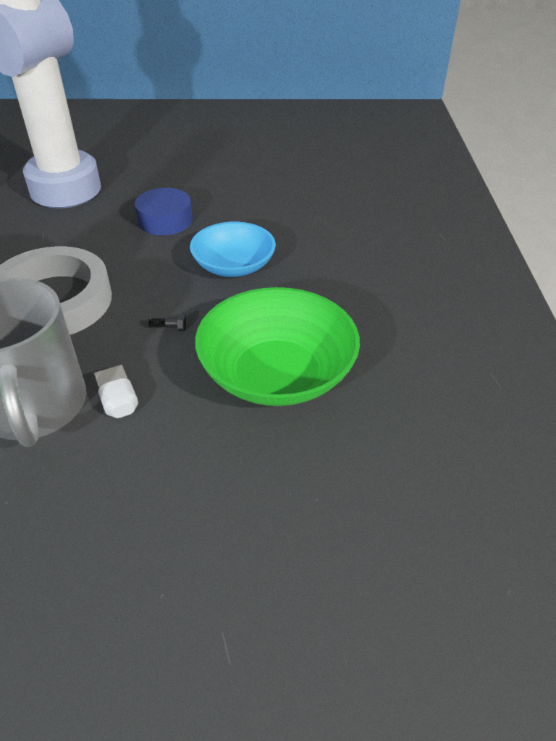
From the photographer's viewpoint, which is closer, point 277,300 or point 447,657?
point 447,657

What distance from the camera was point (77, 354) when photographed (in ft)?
1.646

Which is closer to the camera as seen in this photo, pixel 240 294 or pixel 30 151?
pixel 240 294

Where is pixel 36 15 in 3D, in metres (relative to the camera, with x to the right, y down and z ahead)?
(-0.216, -0.318, 0.551)

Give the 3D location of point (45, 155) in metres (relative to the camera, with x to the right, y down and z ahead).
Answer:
(-0.239, -0.222, 0.634)

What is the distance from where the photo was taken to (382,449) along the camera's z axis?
1.426ft

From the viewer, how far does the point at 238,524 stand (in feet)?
1.285

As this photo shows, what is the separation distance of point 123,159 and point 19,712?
610mm

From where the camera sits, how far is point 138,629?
1.128ft

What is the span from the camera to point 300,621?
1.141ft

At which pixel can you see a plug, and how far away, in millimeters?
(116, 391), 448 millimeters

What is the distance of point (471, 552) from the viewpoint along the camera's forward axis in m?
0.379

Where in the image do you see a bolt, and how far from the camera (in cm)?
(169, 323), 51.7 cm

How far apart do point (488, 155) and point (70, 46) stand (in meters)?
1.919

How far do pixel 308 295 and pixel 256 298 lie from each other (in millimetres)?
43

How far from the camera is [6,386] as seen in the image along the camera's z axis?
375 millimetres

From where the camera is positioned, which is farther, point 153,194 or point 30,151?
point 30,151

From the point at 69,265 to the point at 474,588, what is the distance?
0.432 metres

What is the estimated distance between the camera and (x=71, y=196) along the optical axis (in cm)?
65.3
